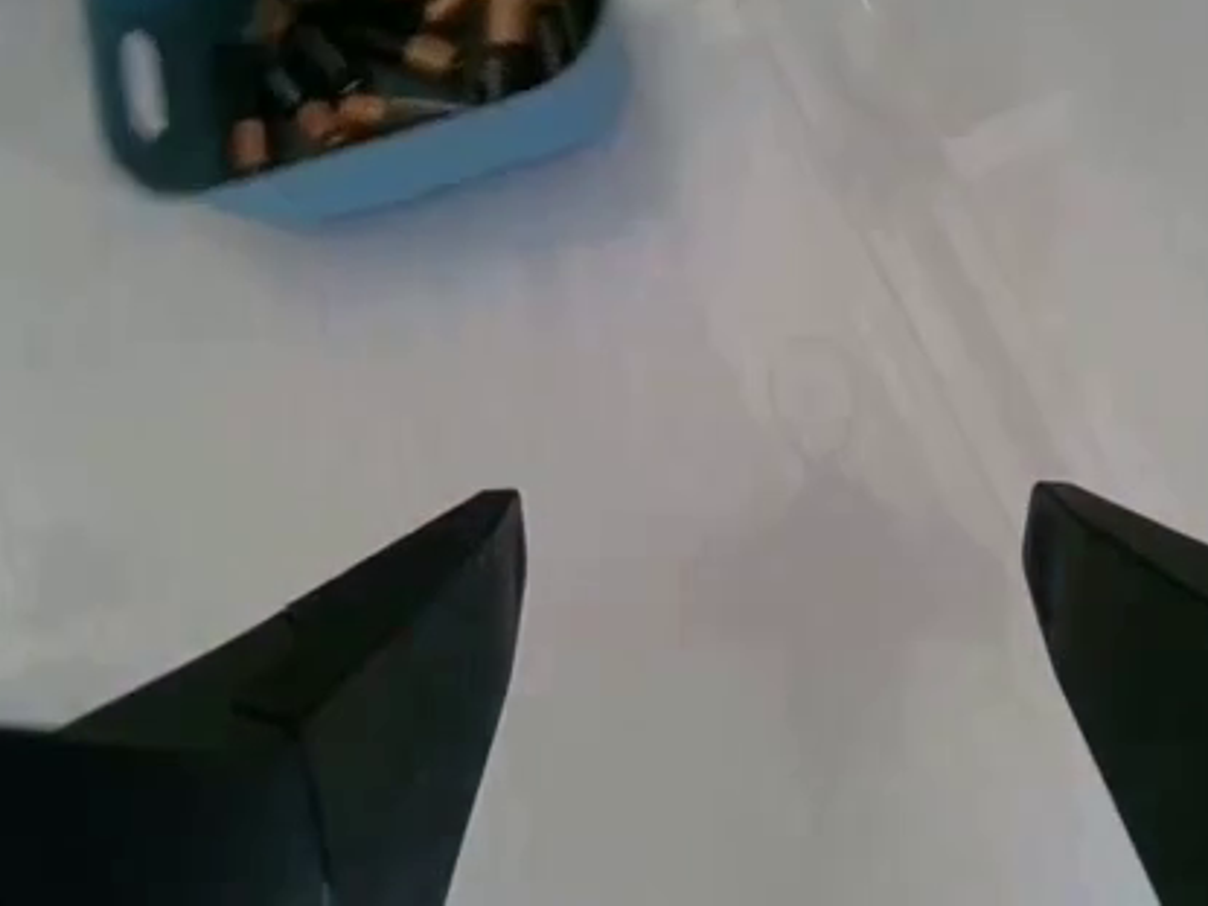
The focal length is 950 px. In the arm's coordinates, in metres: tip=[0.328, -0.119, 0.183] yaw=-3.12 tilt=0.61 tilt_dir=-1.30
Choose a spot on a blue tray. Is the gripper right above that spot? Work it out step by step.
Blue tray: pixel (344, 33)
Going straight down, the gripper lands at: (824, 577)
Gap right in the picture ~ -0.154 m
Gap up in the picture ~ 0.179 m
Picture right, in the arm's axes = (cos(yaw), sin(yaw)) = (cos(-3.12), sin(-3.12)) = (-1.000, -0.022)
Picture up, in the arm's axes = (-sin(yaw), cos(yaw)) = (0.022, -1.000)
Move = gap right * picture right + gap up * picture up = -0.154 * (-1.000, -0.022) + 0.179 * (0.022, -1.000) = (0.158, -0.176) m
Goal = tip + move = (0.328, -0.119) + (0.158, -0.176) = (0.486, -0.295) m
Distance to move = sqrt(0.158**2 + (-0.176)**2) = 0.237 m
Lined up (within 0.02 m)? 0.237 >= 0.02, so no
